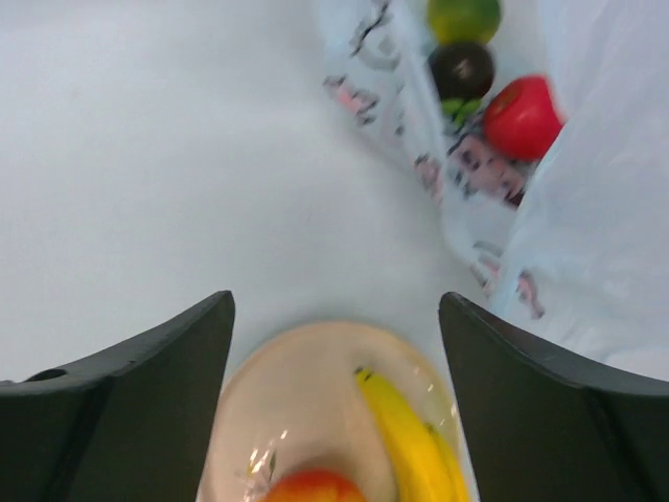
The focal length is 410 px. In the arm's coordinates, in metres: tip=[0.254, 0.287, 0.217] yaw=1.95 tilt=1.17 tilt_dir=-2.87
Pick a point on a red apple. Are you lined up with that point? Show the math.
Red apple: pixel (521, 120)
Where the gripper would land if lowered vertically: (273, 331)
Offset right in the image ≈ 0.207 m
Offset up in the image ≈ 0.184 m
Image right, in the arm's axes = (cos(yaw), sin(yaw)) = (cos(1.95), sin(1.95)) = (-0.370, 0.929)
Image up, in the arm's axes = (-sin(yaw), cos(yaw)) = (-0.929, -0.370)
Move = offset right * image right + offset up * image up = 0.207 * (-0.370, 0.929) + 0.184 * (-0.929, -0.370) = (-0.248, 0.124) m
New position = tip + move = (0.254, 0.287) + (-0.248, 0.124) = (0.006, 0.411) m
Length of the move = sqrt((-0.248)^2 + 0.124^2) = 0.277 m
Lined up (within 0.02 m)? 0.277 >= 0.02, so no
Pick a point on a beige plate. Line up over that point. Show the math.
Beige plate: pixel (291, 408)
Where the gripper would land if lowered vertically: (273, 331)
Offset right in the image ≈ 0.015 m
Offset up in the image ≈ -0.059 m
Image right, in the arm's axes = (cos(yaw), sin(yaw)) = (cos(1.95), sin(1.95)) = (-0.370, 0.929)
Image up, in the arm's axes = (-sin(yaw), cos(yaw)) = (-0.929, -0.370)
Move = offset right * image right + offset up * image up = 0.015 * (-0.370, 0.929) + (-0.059) * (-0.929, -0.370) = (0.049, 0.036) m
New position = tip + move = (0.254, 0.287) + (0.049, 0.036) = (0.303, 0.323) m
Length of the move = sqrt(0.049^2 + 0.036^2) = 0.061 m
Lined up to begin with (within 0.02 m)? 0.061 >= 0.02, so no
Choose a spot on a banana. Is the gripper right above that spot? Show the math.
Banana: pixel (423, 476)
Where the gripper would land if lowered vertically: (273, 331)
Offset right in the image ≈ 0.095 m
Offset up in the image ≈ -0.097 m
Image right, in the arm's axes = (cos(yaw), sin(yaw)) = (cos(1.95), sin(1.95)) = (-0.370, 0.929)
Image up, in the arm's axes = (-sin(yaw), cos(yaw)) = (-0.929, -0.370)
Move = offset right * image right + offset up * image up = 0.095 * (-0.370, 0.929) + (-0.097) * (-0.929, -0.370) = (0.055, 0.124) m
New position = tip + move = (0.254, 0.287) + (0.055, 0.124) = (0.309, 0.411) m
Length of the move = sqrt(0.055^2 + 0.124^2) = 0.136 m
Lined up (within 0.02 m)? 0.136 >= 0.02, so no
